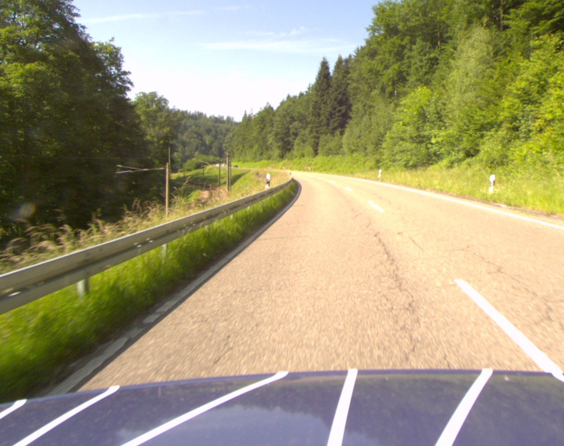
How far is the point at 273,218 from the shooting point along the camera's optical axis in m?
13.7

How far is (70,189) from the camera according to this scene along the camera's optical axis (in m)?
40.5

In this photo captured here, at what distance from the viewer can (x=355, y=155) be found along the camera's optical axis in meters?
62.7

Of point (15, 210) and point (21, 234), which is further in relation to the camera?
point (21, 234)

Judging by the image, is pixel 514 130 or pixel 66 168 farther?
pixel 66 168

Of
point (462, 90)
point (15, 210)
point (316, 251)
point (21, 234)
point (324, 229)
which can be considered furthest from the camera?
point (21, 234)

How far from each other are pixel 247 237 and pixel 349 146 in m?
60.4

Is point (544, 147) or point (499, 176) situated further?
point (499, 176)

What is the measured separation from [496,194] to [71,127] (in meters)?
33.2

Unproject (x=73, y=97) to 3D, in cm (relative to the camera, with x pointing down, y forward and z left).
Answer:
(-1051, 3550, 1664)

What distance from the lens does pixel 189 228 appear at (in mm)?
7350

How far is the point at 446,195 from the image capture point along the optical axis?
58.3ft

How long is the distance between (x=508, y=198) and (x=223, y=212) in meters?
9.26

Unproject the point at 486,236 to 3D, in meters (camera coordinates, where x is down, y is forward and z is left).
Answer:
(0.33, 8.05, -4.46)

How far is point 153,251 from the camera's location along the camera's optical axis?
6229mm

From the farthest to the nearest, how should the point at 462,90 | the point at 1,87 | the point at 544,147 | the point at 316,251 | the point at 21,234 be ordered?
the point at 21,234 > the point at 1,87 > the point at 462,90 > the point at 544,147 > the point at 316,251

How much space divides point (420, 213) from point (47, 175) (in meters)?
37.7

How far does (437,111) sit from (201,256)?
99.1 feet

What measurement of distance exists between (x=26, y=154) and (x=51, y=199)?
4979mm

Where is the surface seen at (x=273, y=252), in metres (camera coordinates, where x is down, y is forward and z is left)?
(0.57, 8.34, 0.08)

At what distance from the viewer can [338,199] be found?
19.8 meters

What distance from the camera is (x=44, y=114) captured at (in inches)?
1329

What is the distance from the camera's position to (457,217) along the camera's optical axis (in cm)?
1123
